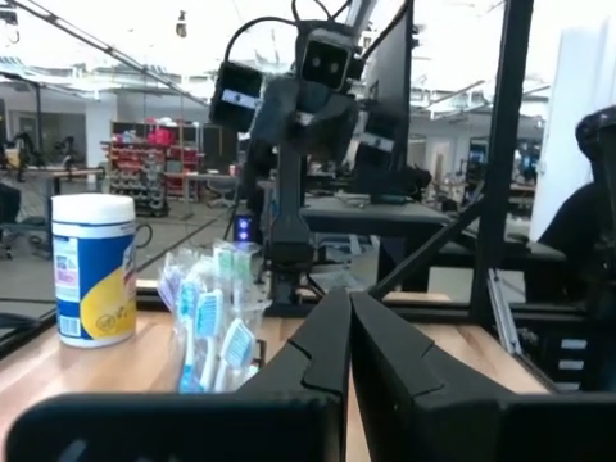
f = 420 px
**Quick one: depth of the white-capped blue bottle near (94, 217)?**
564 mm

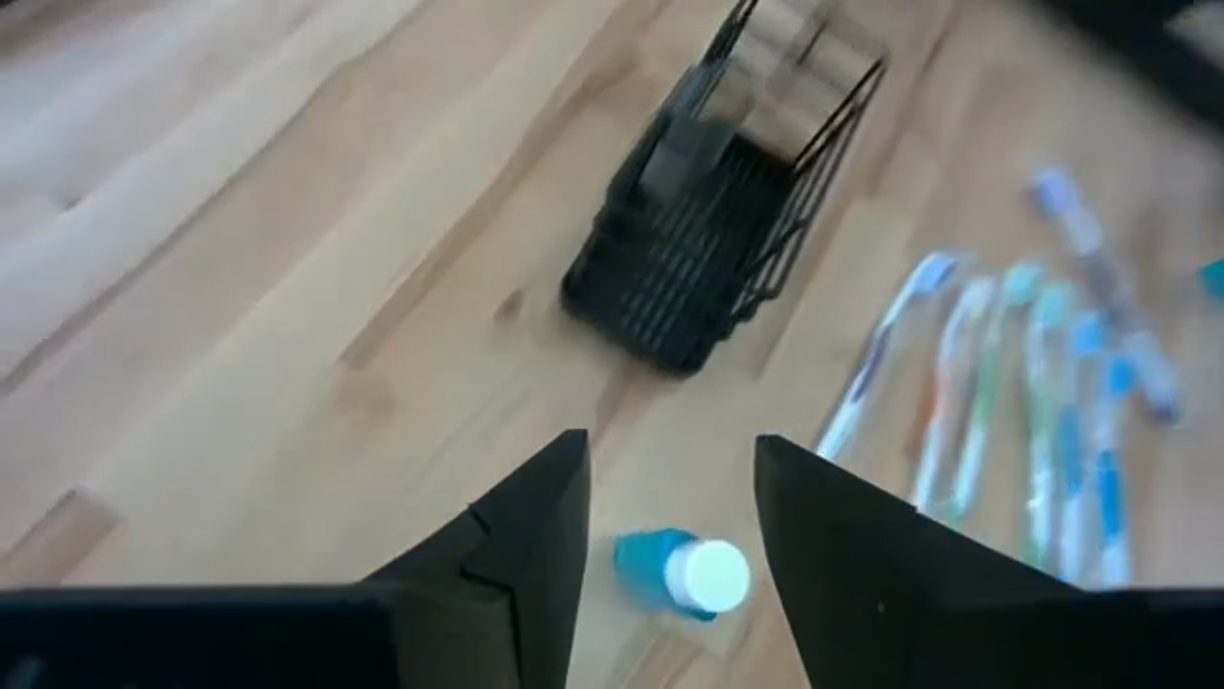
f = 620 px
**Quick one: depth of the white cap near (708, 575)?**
205 mm

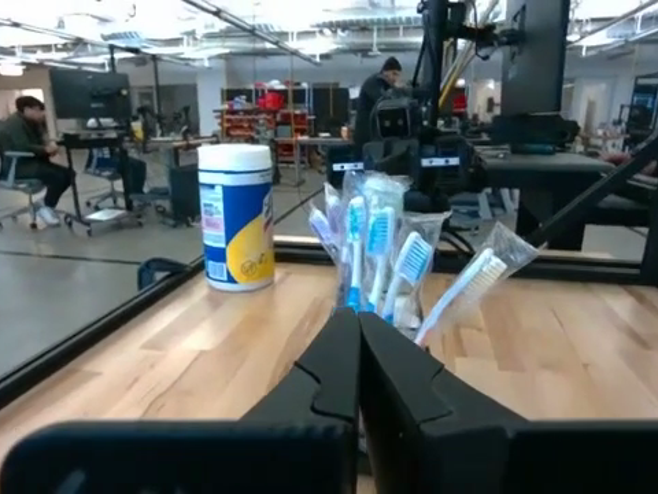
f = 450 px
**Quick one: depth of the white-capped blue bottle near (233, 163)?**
570 mm

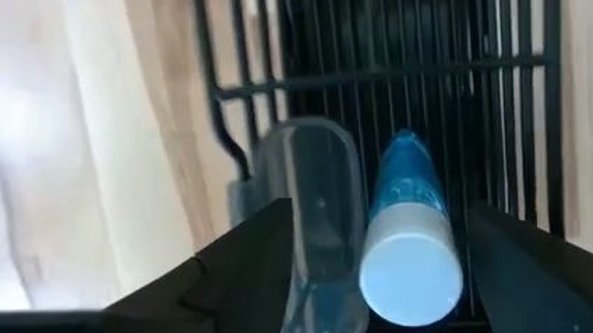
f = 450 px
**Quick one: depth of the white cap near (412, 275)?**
98 mm

